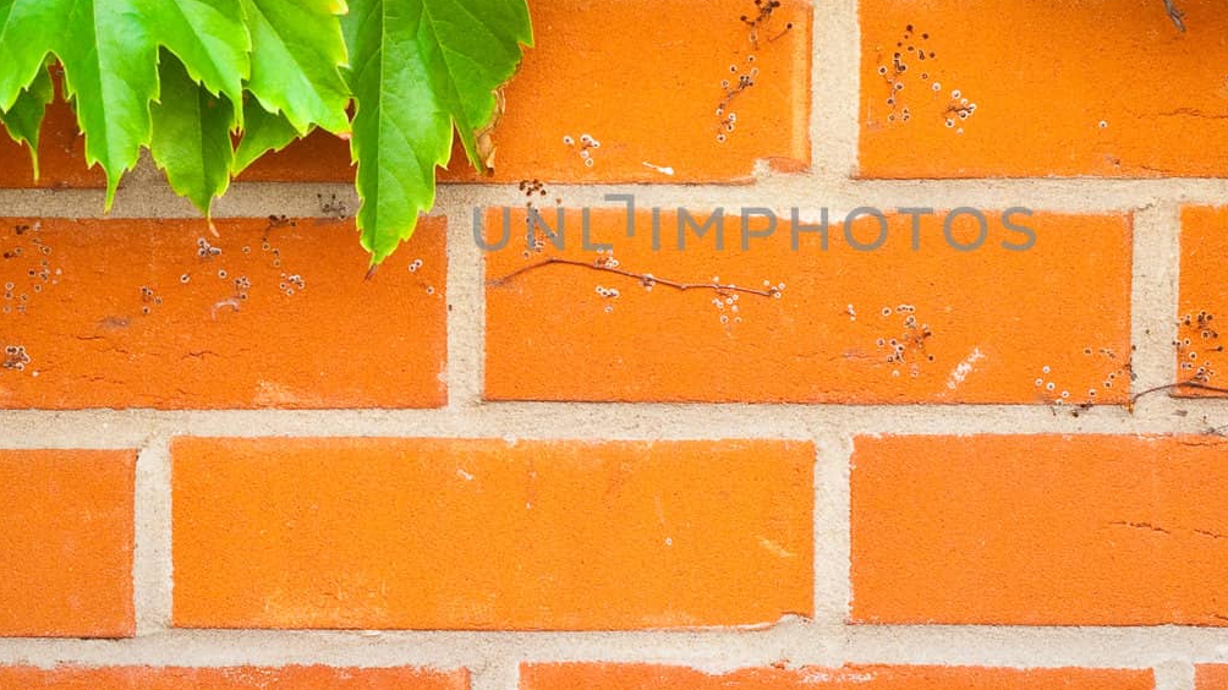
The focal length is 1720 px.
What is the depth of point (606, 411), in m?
0.657
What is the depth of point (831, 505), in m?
0.658
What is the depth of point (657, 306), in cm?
65.2
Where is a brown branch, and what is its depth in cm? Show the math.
Position in the image: (629, 277)
Opposite edges: (486, 281), (769, 291)
Size in pixels = sqrt((769 - 486)^2 + (291 - 281)^2) = 283 px
Actual size ≈ 10.7 cm
Depth = focal length * actual size / size in pixels = 1720 * 10.7 / 283 = 65.0 cm
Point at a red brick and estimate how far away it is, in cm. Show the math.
Position in the image: (807, 310)
Opposite edges: (491, 316), (1124, 310)
Size in pixels = sqrt((1124 - 491)^2 + (316 - 310)^2) = 633 px
Actual size ≈ 24.0 cm
Depth = focal length * actual size / size in pixels = 1720 * 24.0 / 633 = 65.2 cm
